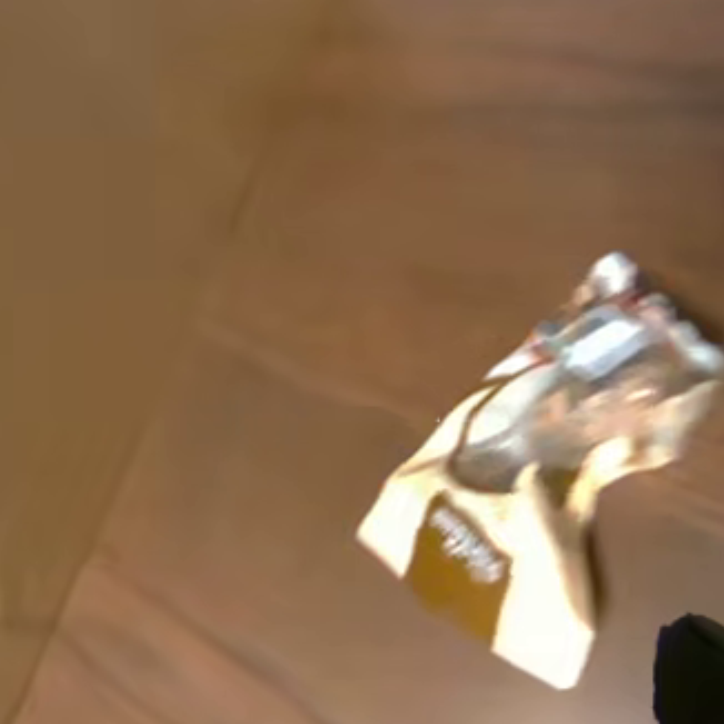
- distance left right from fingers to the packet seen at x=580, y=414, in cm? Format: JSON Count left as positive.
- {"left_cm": -14.6}
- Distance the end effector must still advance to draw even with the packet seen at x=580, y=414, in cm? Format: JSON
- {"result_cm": 26.5}
